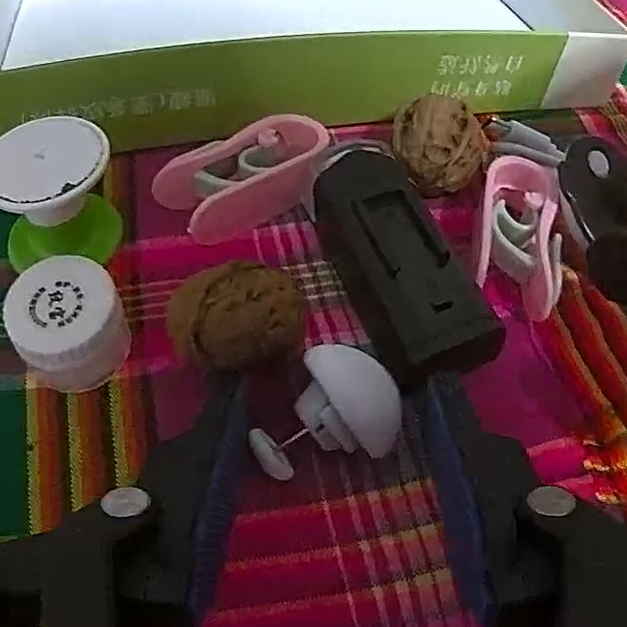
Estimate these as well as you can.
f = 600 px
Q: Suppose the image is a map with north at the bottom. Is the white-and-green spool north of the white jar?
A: no
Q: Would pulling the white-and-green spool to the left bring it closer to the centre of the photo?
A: no
